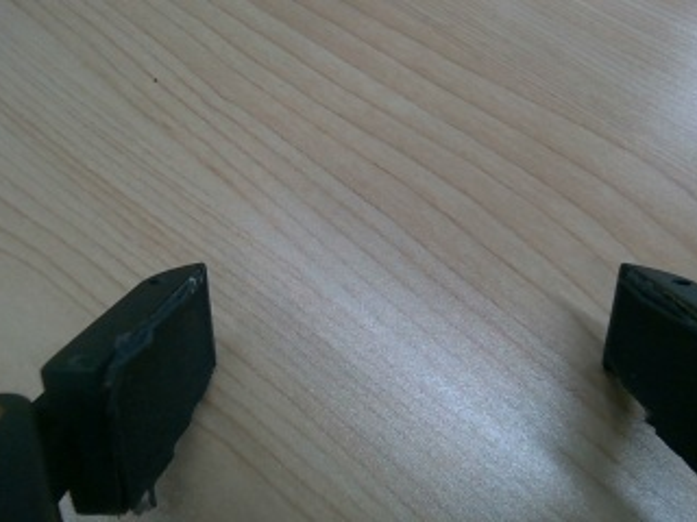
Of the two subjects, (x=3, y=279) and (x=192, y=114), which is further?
(x=192, y=114)

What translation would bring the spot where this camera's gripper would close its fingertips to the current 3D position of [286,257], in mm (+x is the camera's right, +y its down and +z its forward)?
(-28, -7, 2)

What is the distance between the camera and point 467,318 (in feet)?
0.34

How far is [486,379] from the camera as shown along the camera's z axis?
9.8 centimetres

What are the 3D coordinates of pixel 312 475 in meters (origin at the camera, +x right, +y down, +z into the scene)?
(-0.007, 0.041, 0.092)

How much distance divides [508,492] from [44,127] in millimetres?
151

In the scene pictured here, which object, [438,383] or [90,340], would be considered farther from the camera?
[438,383]

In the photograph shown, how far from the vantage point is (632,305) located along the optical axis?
7.8 centimetres

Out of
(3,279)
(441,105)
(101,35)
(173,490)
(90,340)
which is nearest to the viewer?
(90,340)

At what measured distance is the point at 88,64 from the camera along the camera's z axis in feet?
0.49

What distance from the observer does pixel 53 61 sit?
0.15 m

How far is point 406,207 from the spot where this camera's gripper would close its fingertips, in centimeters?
2.1

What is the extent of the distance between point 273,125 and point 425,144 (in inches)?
1.70

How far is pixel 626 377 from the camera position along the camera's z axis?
8.8 centimetres

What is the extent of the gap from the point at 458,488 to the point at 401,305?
0.04m

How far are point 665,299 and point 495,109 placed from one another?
0.08 metres

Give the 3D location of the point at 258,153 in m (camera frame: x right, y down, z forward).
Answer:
(-0.024, -0.029, 0.130)

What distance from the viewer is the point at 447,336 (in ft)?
0.34

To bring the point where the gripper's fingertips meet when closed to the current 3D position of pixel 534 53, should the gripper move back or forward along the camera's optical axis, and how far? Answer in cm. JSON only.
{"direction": "forward", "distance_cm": 3.2}

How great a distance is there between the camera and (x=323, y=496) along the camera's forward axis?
0.295 ft

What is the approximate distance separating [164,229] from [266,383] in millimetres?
48

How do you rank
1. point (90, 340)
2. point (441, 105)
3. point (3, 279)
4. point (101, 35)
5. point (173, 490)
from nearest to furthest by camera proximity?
1. point (90, 340)
2. point (173, 490)
3. point (3, 279)
4. point (441, 105)
5. point (101, 35)

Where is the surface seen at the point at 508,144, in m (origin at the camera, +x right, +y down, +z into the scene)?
(0.044, -0.032, 0.128)

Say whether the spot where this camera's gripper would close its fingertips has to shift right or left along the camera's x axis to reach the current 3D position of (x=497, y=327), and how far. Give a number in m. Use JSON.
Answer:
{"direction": "right", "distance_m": 0.020}

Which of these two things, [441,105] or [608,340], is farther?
[441,105]

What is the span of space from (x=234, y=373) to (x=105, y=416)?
0.149ft

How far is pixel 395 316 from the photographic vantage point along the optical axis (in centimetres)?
10.6
